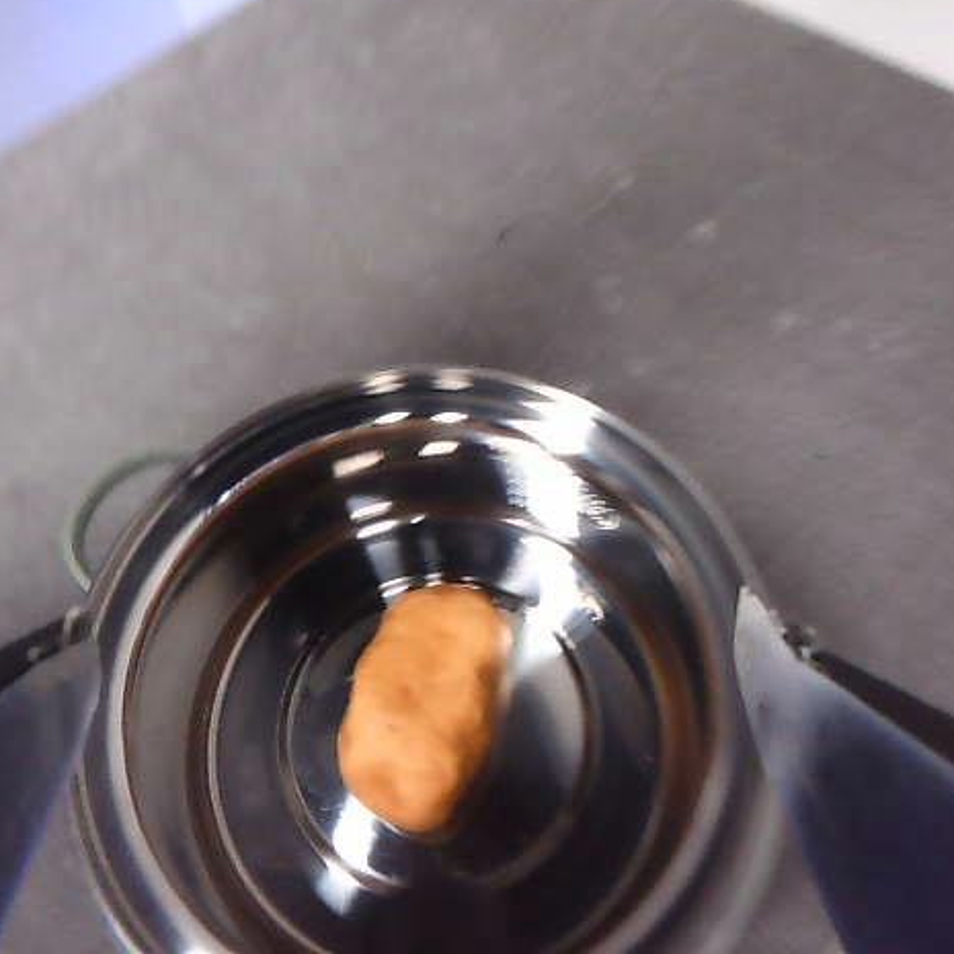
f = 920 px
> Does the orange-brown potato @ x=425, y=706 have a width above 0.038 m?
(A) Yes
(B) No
(A) Yes
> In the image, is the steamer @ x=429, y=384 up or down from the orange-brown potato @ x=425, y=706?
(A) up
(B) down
(A) up
